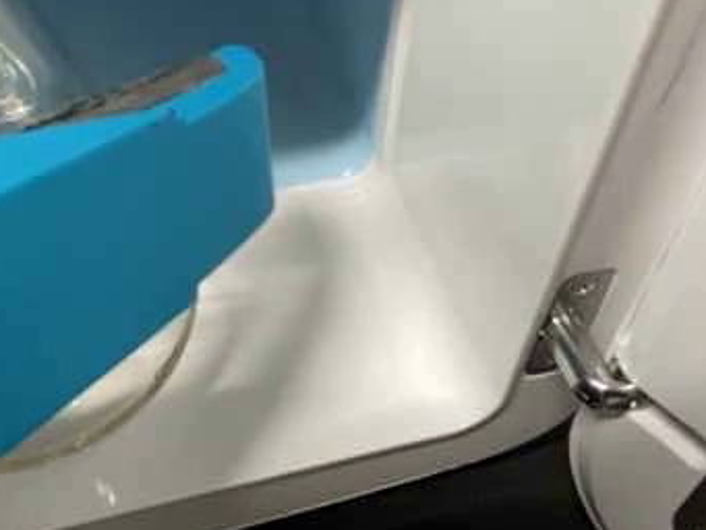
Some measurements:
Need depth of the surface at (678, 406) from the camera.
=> 16.5 centimetres
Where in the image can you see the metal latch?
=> (591, 369)
